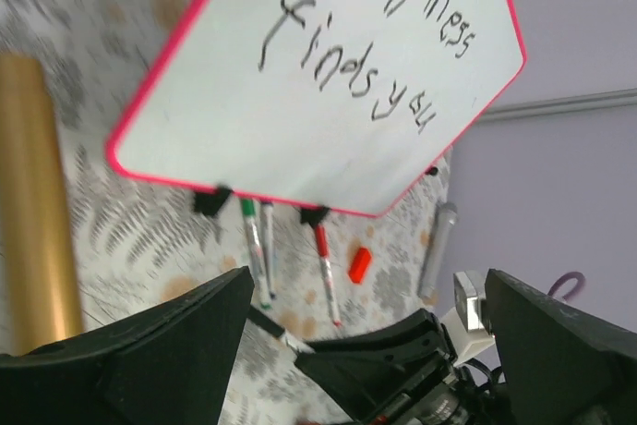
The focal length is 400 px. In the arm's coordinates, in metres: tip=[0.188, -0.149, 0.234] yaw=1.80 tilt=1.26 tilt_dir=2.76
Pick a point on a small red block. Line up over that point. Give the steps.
Small red block: pixel (361, 262)
Spot straight below the gripper: (63, 256)
Error right in the image ≈ 0.373 m
Error up in the image ≈ -0.026 m
Image right, in the arm's axes = (cos(yaw), sin(yaw)) = (cos(1.80), sin(1.80)) = (-0.227, 0.974)
Image up, in the arm's axes = (-sin(yaw), cos(yaw)) = (-0.974, -0.227)
Move = error right * image right + error up * image up = 0.373 * (-0.227, 0.974) + (-0.026) * (-0.974, -0.227) = (-0.059, 0.369) m
Target = tip + move = (0.188, -0.149) + (-0.059, 0.369) = (0.129, 0.220) m
Distance to move = sqrt((-0.059)^2 + 0.369^2) = 0.374 m
Lined up already (within 0.02 m)? 0.374 >= 0.02, so no
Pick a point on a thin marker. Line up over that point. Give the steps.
Thin marker: pixel (266, 207)
Spot straight below the gripper: (63, 256)
Error right in the image ≈ 0.181 m
Error up in the image ≈ 0.043 m
Image right, in the arm's axes = (cos(yaw), sin(yaw)) = (cos(1.80), sin(1.80)) = (-0.227, 0.974)
Image up, in the arm's axes = (-sin(yaw), cos(yaw)) = (-0.974, -0.227)
Move = error right * image right + error up * image up = 0.181 * (-0.227, 0.974) + 0.043 * (-0.974, -0.227) = (-0.083, 0.167) m
Target = tip + move = (0.188, -0.149) + (-0.083, 0.167) = (0.105, 0.018) m
Distance to move = sqrt((-0.083)^2 + 0.167^2) = 0.186 m
Lined up already (within 0.02 m)? 0.186 >= 0.02, so no
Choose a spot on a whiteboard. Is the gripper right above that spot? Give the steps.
Whiteboard: pixel (306, 99)
Spot straight below the gripper: (63, 256)
Error right in the image ≈ 0.126 m
Error up in the image ≈ 0.125 m
Image right, in the arm's axes = (cos(yaw), sin(yaw)) = (cos(1.80), sin(1.80)) = (-0.227, 0.974)
Image up, in the arm's axes = (-sin(yaw), cos(yaw)) = (-0.974, -0.227)
Move = error right * image right + error up * image up = 0.126 * (-0.227, 0.974) + 0.125 * (-0.974, -0.227) = (-0.150, 0.094) m
Target = tip + move = (0.188, -0.149) + (-0.150, 0.094) = (0.038, -0.055) m
Distance to move = sqrt((-0.150)^2 + 0.094^2) = 0.177 m
Lined up (within 0.02 m)? 0.177 >= 0.02, so no
